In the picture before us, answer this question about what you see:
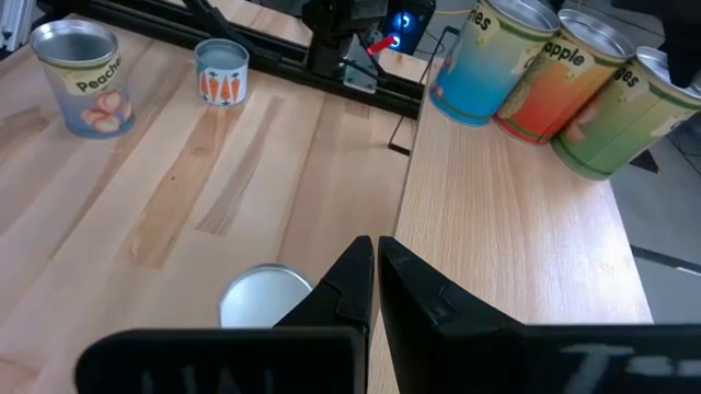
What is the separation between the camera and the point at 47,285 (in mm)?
290

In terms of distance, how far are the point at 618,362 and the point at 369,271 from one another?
0.167 ft

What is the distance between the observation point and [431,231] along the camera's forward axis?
24.4cm

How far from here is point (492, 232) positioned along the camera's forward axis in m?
0.260

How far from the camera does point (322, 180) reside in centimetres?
43.9

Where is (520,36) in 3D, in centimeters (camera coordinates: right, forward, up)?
(13.0, 26.6, 12.1)

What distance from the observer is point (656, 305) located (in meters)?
1.630

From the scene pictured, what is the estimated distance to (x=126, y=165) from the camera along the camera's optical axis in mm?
377

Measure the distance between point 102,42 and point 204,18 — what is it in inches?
6.64

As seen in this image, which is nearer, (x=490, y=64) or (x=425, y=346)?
(x=425, y=346)

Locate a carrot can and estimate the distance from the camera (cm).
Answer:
(222, 71), 43.1 cm

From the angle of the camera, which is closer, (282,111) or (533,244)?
(533,244)

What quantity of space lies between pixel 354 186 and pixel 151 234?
22.8 centimetres

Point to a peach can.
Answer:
[83, 76]

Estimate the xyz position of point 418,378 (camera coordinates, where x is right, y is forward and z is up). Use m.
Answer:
(0.014, 0.067, -0.034)

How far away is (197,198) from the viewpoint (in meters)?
0.376

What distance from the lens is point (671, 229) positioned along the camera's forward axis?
6.705ft

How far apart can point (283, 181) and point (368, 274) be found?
0.353 metres

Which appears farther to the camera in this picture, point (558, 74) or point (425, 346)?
point (558, 74)
